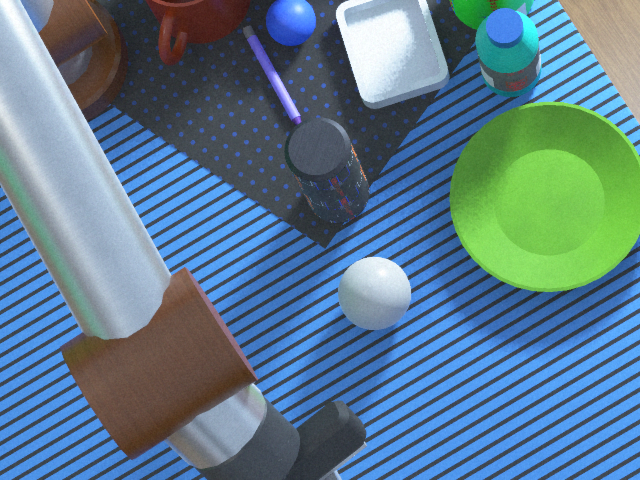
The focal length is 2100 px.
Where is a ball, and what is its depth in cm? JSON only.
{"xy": [374, 293], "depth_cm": 169.6}
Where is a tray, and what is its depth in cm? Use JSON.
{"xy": [392, 49], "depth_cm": 180.6}
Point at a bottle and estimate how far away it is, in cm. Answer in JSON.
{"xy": [508, 52], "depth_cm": 170.2}
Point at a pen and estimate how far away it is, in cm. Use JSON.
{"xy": [272, 74], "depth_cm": 180.9}
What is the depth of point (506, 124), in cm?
175.8
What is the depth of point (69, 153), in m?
1.334
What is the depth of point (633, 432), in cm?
169.8
